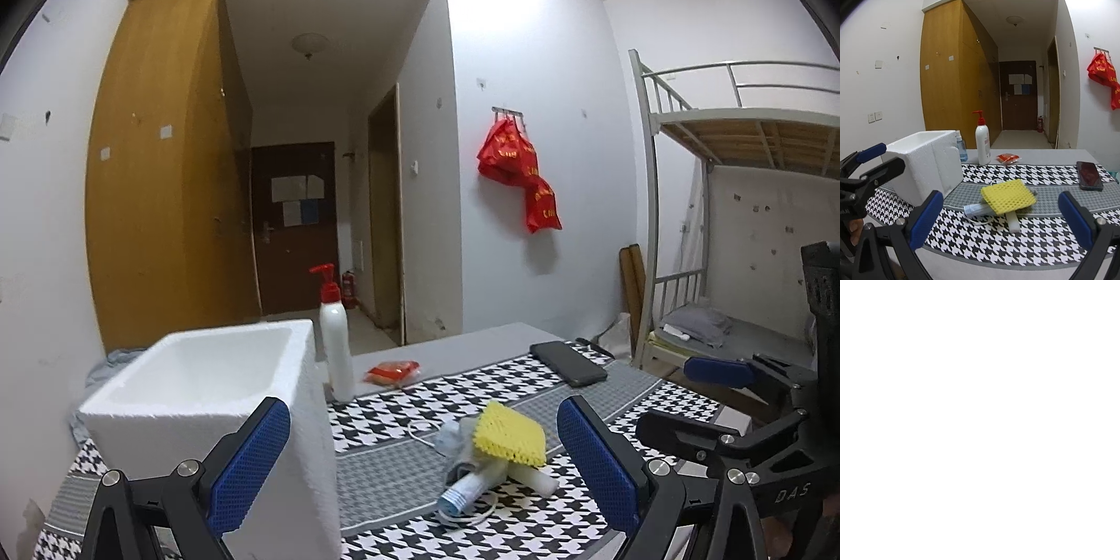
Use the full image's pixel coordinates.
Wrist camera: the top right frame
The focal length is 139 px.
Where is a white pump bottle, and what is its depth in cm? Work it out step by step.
Pixel: (983, 145)
Edge pixels: (979, 110), (985, 164)
Size in the image = √((985 − 979)² + (164 − 110)²) = 54 px
True size ≈ 20.0 cm
Distance = focal length × true size / size in the image = 139 × 20.0 / 54 = 51.5 cm
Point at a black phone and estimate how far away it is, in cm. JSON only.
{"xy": [1089, 175], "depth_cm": 37.1}
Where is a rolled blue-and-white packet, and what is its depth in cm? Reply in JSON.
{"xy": [977, 209], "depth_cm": 26.2}
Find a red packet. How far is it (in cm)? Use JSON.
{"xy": [1008, 158], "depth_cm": 51.0}
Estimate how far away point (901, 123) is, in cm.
122.6
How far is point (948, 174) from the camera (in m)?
0.354
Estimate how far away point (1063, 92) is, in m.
1.666
